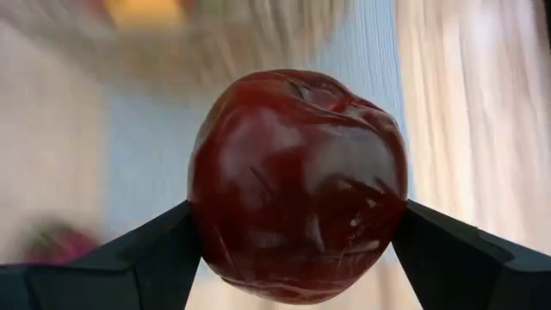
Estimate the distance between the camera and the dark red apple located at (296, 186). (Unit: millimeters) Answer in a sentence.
The camera is 76 mm from the dark red apple located at (296, 186).
